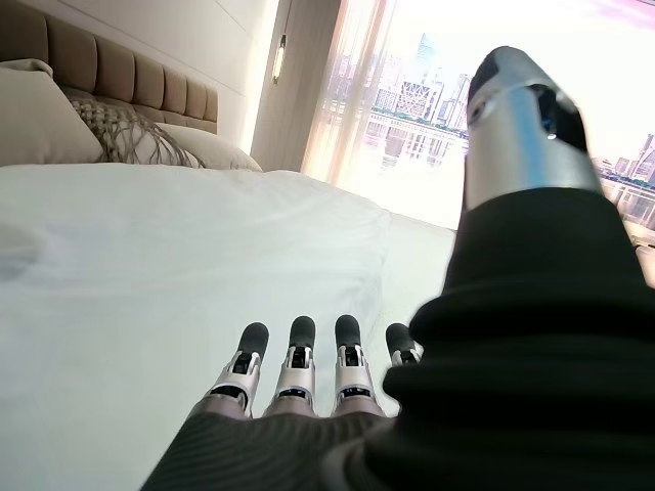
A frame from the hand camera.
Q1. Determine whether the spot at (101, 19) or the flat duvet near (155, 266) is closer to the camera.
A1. The flat duvet near (155, 266).

